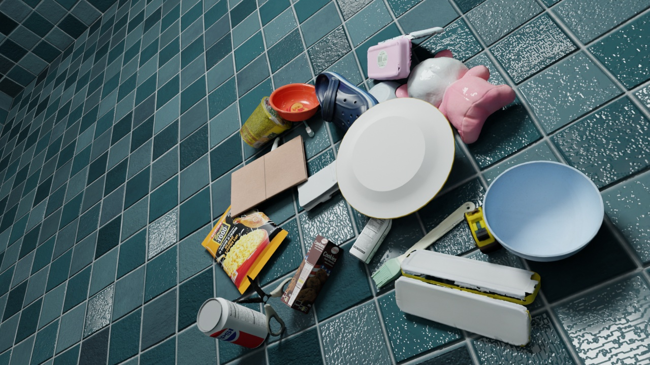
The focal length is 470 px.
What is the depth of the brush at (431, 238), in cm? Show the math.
Edge pixels: (375, 282), (471, 201)
Physical size across the line of sight ≈ 21.6 cm
Size in the image = √((471 - 375)² + (282 - 201)²) = 126 px
Distance from the camera = focal length · physical size / size in the image = 470 · 21.6 / 126 = 80.6 cm
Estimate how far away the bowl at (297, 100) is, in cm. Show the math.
Edge pixels: (269, 102), (319, 102)
Physical size across the line of sight ≈ 12.0 cm
Size in the image = 319 - 269 = 50 px
Distance from the camera = focal length · physical size / size in the image = 470 · 12.0 / 50 = 112.8 cm
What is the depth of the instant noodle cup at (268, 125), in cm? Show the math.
Edge pixels: (243, 140), (277, 111)
Physical size across the line of sight ≈ 11.1 cm
Size in the image = √((277 - 243)² + (140 - 111)²) = 45 px
Distance from the camera = focal length · physical size / size in the image = 470 · 11.1 / 45 = 115.9 cm
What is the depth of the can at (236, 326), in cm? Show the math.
Edge pixels: (198, 310), (267, 334)
Physical size across the line of sight ≈ 13.9 cm
Size in the image = √((267 - 198)² + (334 - 310)²) = 73 px
Distance from the camera = focal length · physical size / size in the image = 470 · 13.9 / 73 = 89.5 cm
